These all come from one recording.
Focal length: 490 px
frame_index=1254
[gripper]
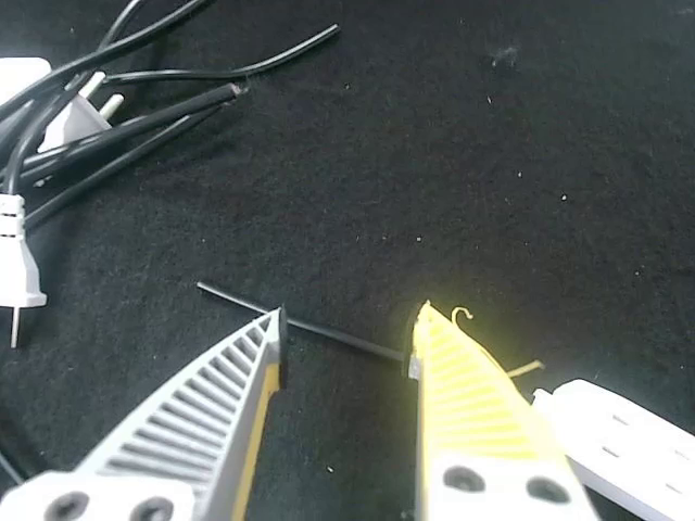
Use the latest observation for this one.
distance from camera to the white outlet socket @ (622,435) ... 0.17 m.
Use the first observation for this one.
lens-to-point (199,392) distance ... 0.10 m.
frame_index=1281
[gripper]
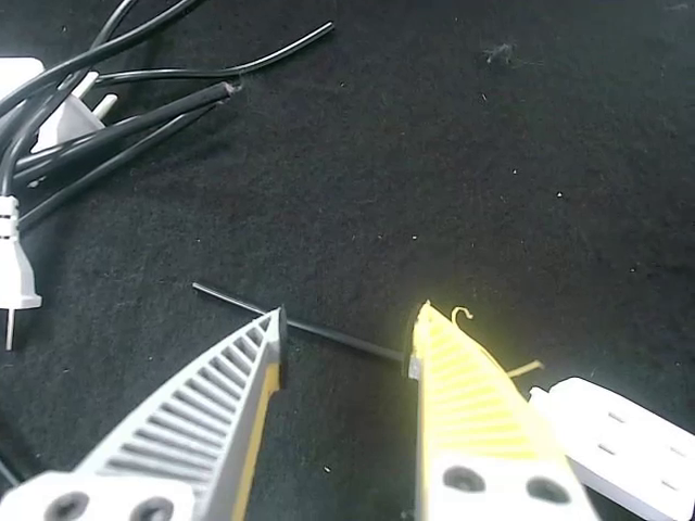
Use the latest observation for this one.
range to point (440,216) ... 0.22 m.
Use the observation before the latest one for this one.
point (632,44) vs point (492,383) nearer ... Point (492,383).
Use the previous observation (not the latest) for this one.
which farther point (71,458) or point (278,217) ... Point (278,217).
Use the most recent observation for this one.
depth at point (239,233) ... 0.21 m.
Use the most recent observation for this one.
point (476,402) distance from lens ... 0.09 m.
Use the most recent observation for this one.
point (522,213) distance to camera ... 0.23 m.
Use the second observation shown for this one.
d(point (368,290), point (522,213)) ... 0.08 m.
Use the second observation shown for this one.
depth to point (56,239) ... 0.20 m.
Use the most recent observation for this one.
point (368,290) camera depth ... 0.20 m.
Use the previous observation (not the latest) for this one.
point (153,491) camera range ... 0.07 m.
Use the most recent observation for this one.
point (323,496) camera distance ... 0.17 m.
